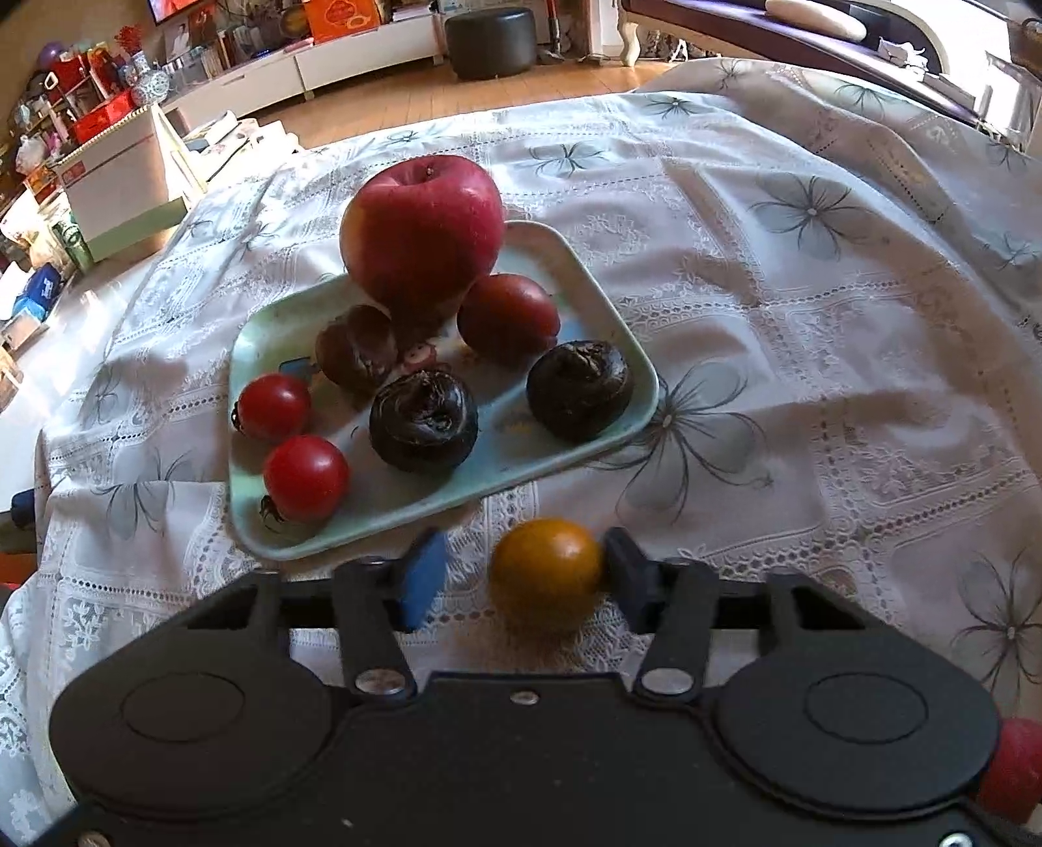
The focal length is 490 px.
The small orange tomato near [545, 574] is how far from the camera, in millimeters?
128 mm.
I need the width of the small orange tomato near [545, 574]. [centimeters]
3.2 cm.
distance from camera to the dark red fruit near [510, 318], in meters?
0.193 m.
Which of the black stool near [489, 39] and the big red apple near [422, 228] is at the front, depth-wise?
The big red apple.
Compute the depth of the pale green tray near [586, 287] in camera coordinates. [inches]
8.8 in.
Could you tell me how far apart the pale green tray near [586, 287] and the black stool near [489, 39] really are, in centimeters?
196.4 cm.
